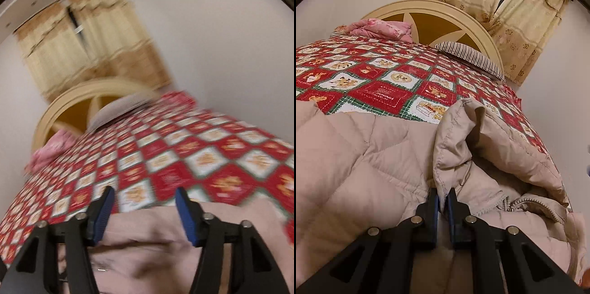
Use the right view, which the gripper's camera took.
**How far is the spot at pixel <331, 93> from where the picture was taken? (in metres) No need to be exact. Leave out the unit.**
0.16

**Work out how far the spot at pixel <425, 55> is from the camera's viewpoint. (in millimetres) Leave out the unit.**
672

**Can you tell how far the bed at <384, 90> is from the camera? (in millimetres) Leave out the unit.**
221

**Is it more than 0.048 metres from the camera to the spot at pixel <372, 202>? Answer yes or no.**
yes

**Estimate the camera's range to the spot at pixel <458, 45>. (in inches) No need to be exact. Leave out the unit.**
36

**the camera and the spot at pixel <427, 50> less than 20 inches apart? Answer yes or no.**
no

